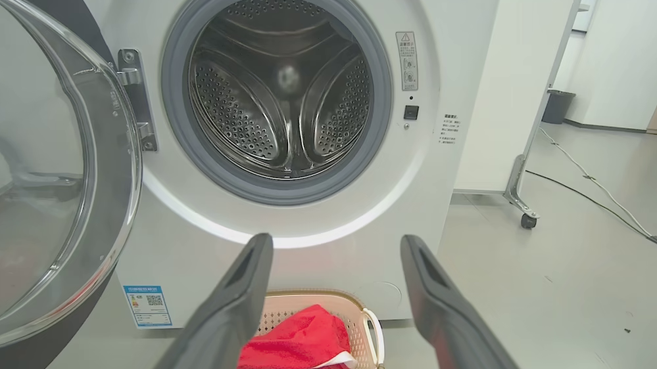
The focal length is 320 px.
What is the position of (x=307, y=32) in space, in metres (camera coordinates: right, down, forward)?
(-0.032, -0.237, 0.519)

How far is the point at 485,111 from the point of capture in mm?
1193

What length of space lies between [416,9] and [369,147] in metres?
0.21

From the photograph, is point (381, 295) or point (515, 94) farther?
point (515, 94)

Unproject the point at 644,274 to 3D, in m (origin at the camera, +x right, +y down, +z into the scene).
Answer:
(1.036, 0.290, 0.947)

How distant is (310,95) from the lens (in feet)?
1.82

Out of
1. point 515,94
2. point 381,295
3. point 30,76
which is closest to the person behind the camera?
point 30,76

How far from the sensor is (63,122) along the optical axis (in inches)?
13.06

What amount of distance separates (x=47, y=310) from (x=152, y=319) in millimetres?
406

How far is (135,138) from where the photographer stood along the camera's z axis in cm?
34.4

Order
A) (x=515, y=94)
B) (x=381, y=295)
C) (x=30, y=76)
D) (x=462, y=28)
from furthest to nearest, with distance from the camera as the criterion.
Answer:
(x=515, y=94), (x=381, y=295), (x=462, y=28), (x=30, y=76)

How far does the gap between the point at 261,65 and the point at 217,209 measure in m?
0.25

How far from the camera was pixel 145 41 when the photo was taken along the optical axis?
452 mm

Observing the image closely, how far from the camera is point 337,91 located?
54.0 cm

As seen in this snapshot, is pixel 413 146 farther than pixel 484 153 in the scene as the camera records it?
No

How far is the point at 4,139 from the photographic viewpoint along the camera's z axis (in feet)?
0.97

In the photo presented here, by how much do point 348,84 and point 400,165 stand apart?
15.7 centimetres

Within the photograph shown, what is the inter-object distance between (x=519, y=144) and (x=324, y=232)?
104.6 cm

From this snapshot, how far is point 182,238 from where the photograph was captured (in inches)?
21.87

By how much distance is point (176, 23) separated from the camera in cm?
44.8

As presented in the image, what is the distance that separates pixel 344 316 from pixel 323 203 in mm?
218

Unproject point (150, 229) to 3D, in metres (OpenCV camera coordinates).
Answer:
(-0.303, 0.077, 0.549)
